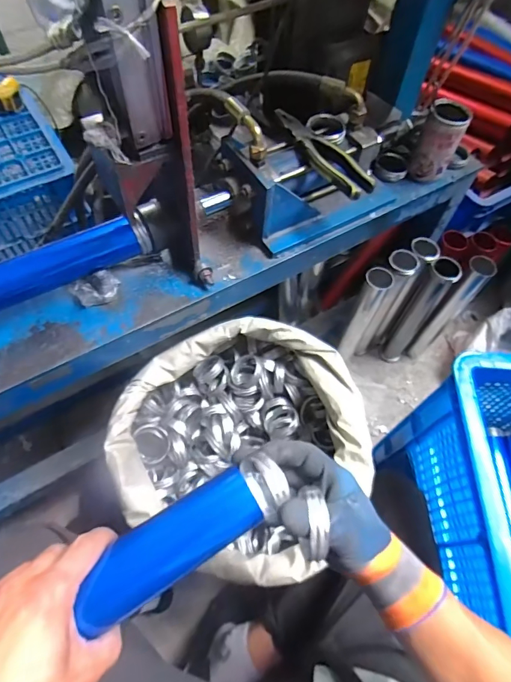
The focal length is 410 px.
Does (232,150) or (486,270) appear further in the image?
(486,270)

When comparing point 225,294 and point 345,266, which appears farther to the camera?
point 345,266

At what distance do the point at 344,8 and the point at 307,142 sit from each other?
31.4cm

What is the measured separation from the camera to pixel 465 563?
574 millimetres

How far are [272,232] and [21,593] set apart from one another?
0.506 m

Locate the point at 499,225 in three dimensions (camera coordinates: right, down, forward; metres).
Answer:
(0.508, -0.240, 0.853)

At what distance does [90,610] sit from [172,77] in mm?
426

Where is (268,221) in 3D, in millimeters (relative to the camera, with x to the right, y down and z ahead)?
(19, -172, 590)

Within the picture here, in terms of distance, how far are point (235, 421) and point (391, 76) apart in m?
0.631

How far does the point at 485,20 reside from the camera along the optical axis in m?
0.942

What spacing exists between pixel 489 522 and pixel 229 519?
0.322 meters

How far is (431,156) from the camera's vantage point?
681 millimetres

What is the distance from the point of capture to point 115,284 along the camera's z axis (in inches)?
22.63

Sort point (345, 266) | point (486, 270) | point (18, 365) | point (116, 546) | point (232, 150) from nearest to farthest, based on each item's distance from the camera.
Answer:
point (116, 546)
point (18, 365)
point (232, 150)
point (486, 270)
point (345, 266)

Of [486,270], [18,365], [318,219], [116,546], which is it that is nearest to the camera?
[116,546]

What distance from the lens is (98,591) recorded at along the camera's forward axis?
0.293 meters

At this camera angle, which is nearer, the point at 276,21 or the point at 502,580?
the point at 502,580

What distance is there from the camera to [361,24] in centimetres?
70.5

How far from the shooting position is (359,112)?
0.604m

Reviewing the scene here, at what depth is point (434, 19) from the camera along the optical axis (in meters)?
0.610

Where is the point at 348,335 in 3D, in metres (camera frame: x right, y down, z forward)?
(0.224, -0.012, 0.990)

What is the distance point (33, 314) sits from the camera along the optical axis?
1.793ft

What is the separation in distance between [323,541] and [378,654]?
0.845 feet
